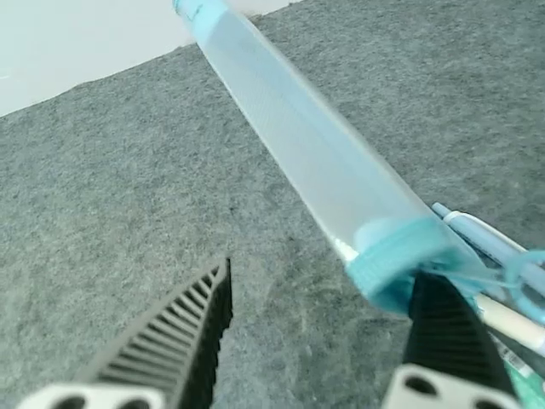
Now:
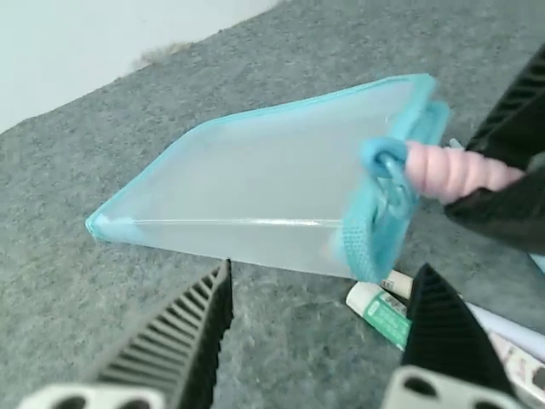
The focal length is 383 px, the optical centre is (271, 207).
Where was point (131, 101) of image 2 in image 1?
[190, 73]
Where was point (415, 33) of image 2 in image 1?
[519, 19]
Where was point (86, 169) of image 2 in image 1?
[139, 140]
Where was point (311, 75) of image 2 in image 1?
[391, 58]
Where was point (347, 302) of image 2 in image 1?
hidden
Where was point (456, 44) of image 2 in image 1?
out of view
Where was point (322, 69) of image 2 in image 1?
[404, 53]
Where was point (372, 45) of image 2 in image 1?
[465, 29]
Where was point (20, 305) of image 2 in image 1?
[63, 276]
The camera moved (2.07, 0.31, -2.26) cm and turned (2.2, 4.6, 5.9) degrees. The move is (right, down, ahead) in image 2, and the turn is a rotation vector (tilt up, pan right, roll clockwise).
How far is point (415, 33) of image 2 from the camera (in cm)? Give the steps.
Same point in image 1: (519, 19)
Lens distortion: small
With the camera's turn undone = (519, 19) rotated by (-2.2, -4.6, -5.9) degrees = (455, 23)
Parallax in x = 455 - 415 = 40 px
Pixels from centre = 455 - 271 = 184 px
Depth = (focal length * move right - pixels from centre * move ahead) / parallax = (383 * 2.07 - 184 * (-2.26)) / 40 = (792.81 - (-415.84)) / 40 = 1208.65 / 40 = 30.2 cm
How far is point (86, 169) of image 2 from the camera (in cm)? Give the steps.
Same point in image 1: (139, 140)
Lens distortion: small
With the camera's turn undone = (139, 140) rotated by (-2.2, -4.6, -5.9) degrees = (99, 169)
Parallax in x = 99 - 86 = 13 px
Pixels from centre = 99 - 271 = -172 px
Depth = (focal length * move right - pixels from centre * move ahead) / parallax = (383 * 2.07 - (-172) * (-2.26)) / 13 = (792.81 - 388.72) / 13 = 404.09 / 13 = 31.1 cm
